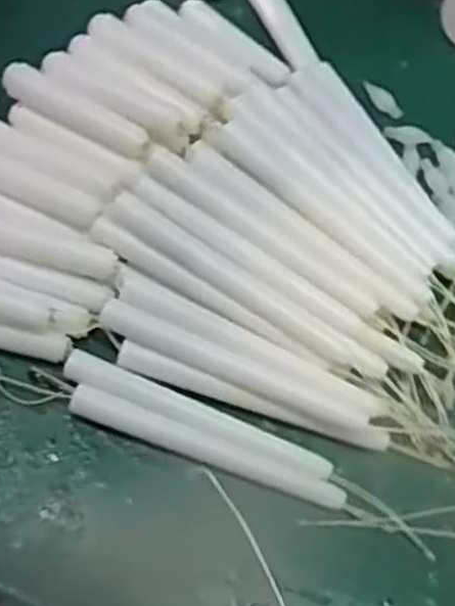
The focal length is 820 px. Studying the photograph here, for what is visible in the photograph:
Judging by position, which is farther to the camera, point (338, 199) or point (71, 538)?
point (338, 199)

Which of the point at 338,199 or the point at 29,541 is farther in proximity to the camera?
the point at 338,199

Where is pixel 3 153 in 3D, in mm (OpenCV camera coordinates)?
(-133, -87, 491)

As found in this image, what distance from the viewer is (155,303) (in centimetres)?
45.2

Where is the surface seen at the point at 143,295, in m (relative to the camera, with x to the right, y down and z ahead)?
(-0.046, -0.003, 0.451)

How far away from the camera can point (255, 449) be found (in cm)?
43.7

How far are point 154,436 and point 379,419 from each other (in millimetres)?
122

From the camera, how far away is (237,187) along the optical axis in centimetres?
48.5

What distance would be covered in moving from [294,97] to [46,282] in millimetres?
201

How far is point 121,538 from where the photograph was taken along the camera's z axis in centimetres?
42.5

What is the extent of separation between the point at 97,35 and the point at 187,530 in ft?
0.991

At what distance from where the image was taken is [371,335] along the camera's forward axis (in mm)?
453

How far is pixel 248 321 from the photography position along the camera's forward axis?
0.454 meters

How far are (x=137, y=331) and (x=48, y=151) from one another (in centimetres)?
12.6

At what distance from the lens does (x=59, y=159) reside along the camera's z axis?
48.9 centimetres

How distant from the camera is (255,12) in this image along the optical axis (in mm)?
610

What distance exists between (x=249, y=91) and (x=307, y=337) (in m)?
0.159

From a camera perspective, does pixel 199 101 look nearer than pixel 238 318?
No

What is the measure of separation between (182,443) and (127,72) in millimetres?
225

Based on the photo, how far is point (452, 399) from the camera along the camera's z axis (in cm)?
45.6

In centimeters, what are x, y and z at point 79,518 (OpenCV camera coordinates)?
(-7.9, 11.5, 42.4)
